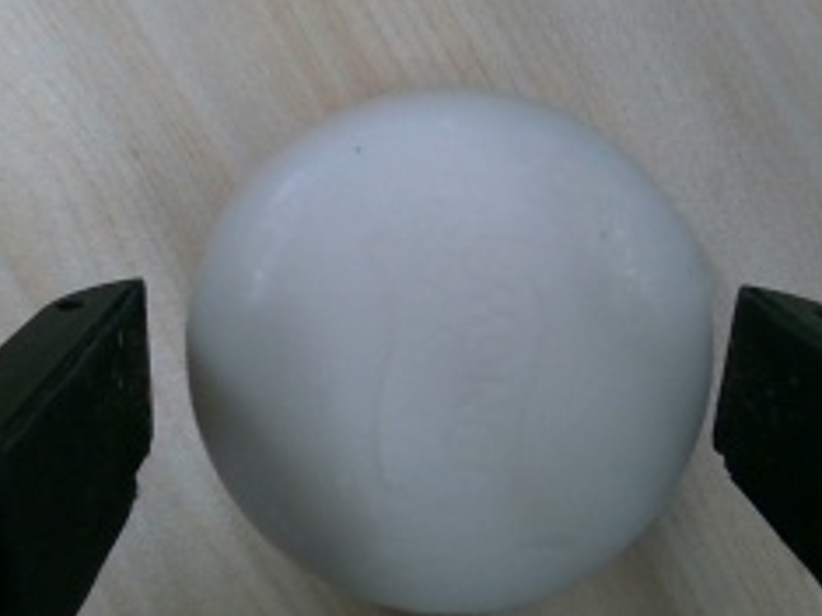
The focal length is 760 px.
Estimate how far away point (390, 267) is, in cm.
8.9
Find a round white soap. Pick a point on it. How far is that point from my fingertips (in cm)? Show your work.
Where the fingertips would meet: at (419, 309), depth ≈ 11.2 cm
Round white soap: at (449, 334), depth ≈ 8.9 cm
Ahead = object depth - fingertip depth = 8.9 - 11.2 = -2.3 cm
Right of the fingertips ≈ 0.2 cm
Down from the fingertips ≈ 0.1 cm
Distance = sqrt(ahead^2 + right^2 + down^2) = sqrt((-2.3)^2 + 0.2^2 + 0.1^2) = 2.3 cm
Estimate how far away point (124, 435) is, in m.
0.085
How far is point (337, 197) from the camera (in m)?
0.089
